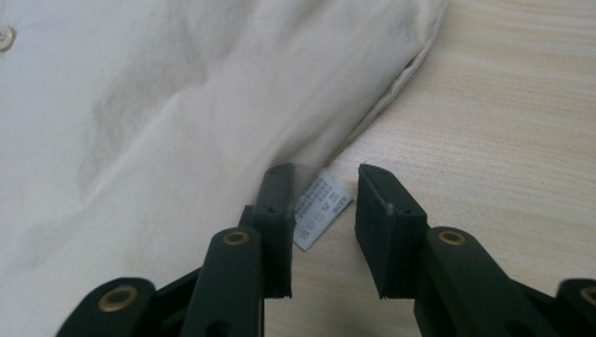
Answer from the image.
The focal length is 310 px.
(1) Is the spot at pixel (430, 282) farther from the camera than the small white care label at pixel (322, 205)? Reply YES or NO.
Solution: NO
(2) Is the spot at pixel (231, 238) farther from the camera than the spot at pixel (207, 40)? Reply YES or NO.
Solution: NO
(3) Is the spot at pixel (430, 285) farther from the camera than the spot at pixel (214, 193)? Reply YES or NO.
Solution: NO
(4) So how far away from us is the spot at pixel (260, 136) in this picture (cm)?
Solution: The spot at pixel (260, 136) sits 10 centimeters from the camera.
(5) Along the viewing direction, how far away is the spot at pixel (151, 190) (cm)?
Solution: The spot at pixel (151, 190) lies at roughly 11 centimeters from the camera.
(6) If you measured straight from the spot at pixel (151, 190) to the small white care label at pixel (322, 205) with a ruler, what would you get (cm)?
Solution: The distance of the spot at pixel (151, 190) from the small white care label at pixel (322, 205) is about 6 centimeters.
